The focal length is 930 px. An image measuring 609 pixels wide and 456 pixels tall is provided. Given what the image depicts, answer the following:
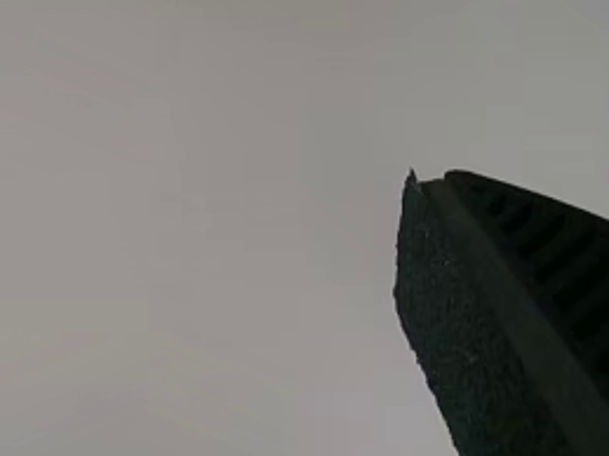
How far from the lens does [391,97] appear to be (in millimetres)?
363

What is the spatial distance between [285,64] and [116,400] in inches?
5.42

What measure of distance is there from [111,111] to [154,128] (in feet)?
0.05

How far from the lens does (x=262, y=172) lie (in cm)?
34.6

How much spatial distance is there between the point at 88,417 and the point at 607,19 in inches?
10.26

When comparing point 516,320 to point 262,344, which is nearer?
point 516,320

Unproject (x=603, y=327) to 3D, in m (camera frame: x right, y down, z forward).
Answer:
(0.027, 0.009, 0.091)

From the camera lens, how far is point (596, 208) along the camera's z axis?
398 millimetres

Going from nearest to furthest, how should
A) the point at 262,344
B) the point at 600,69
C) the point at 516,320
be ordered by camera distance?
the point at 516,320 → the point at 262,344 → the point at 600,69

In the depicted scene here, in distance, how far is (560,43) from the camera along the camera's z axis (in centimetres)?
38.8

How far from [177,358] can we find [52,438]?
5.2cm

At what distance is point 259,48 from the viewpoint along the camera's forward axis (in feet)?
1.12

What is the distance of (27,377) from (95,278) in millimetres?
42

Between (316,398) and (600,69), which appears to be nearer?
(316,398)

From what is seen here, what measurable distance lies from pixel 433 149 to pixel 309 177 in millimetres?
53

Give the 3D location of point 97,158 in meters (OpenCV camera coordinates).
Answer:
(-0.074, -0.025, 0.323)

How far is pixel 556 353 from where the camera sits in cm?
8.6

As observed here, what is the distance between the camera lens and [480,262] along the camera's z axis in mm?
99

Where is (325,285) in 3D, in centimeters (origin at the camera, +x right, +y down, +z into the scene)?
(0.7, 2.1, 35.7)

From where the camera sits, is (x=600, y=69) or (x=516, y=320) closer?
(x=516, y=320)

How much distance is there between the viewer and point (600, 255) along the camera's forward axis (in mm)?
100

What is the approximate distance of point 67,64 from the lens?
1.042 feet

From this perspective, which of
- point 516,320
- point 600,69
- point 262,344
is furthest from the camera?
point 600,69
